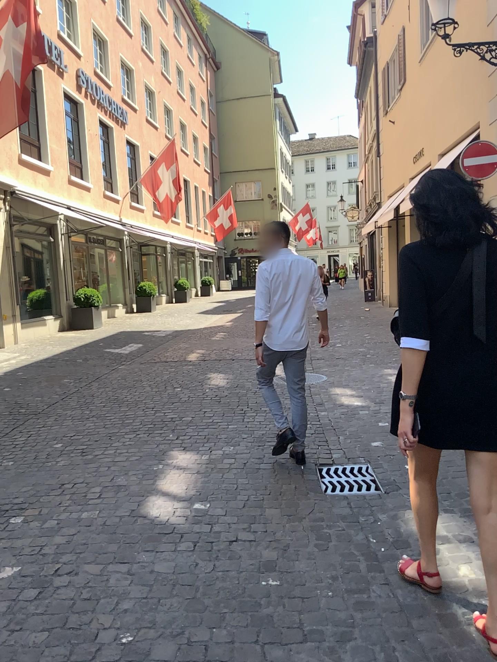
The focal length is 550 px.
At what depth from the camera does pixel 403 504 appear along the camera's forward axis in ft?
10.9

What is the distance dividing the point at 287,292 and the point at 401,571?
194 cm

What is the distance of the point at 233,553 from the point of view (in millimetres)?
2686

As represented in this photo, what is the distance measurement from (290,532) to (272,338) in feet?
4.49

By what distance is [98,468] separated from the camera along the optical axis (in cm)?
401

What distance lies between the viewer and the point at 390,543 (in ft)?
9.15

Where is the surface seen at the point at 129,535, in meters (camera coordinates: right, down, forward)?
(-0.63, 1.09, 2.91)

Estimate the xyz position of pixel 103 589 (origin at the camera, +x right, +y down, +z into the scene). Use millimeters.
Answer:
(-636, 1137, 2408)

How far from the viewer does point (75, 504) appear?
3.37 metres

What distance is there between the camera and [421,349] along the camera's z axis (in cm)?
193

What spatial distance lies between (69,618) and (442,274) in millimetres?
1970

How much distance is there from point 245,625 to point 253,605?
0.14m

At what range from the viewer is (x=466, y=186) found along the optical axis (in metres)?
1.95

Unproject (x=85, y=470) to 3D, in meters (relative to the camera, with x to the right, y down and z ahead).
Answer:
(-1.18, 1.02, 3.97)

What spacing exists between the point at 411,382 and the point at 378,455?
2395 mm

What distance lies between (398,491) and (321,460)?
2.31ft

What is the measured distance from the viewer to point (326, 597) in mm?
2307

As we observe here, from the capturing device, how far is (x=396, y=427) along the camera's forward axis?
6.95ft
